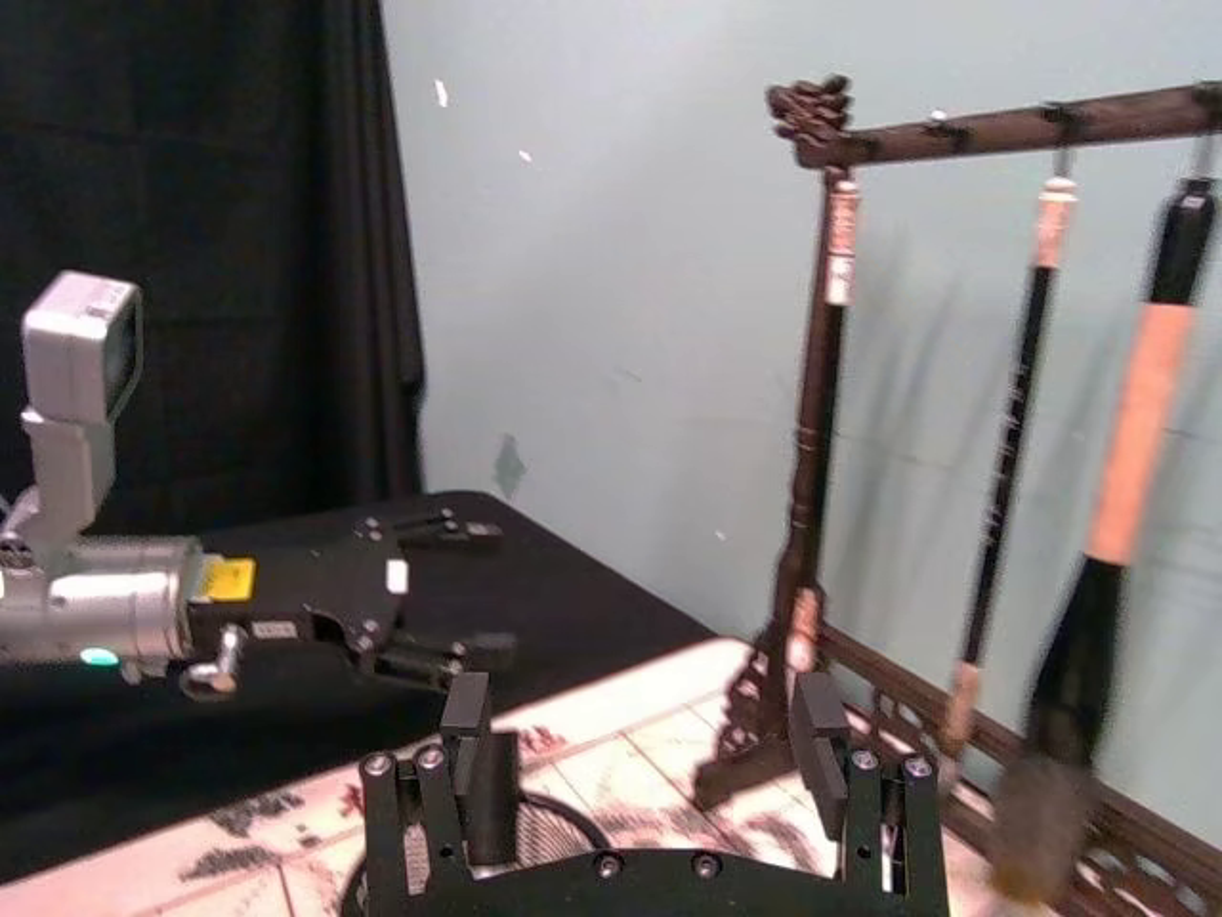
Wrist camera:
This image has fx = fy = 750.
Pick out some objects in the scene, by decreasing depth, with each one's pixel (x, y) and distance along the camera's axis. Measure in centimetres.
black curtain: [237, 163]; 85.9 cm
patterned paper mat: [625, 749]; 44.4 cm
dark wooden brush stand: [1133, 854]; 26.1 cm
calligraphy brush: [1043, 803]; 25.5 cm
calligraphy brush: [1056, 197]; 24.1 cm

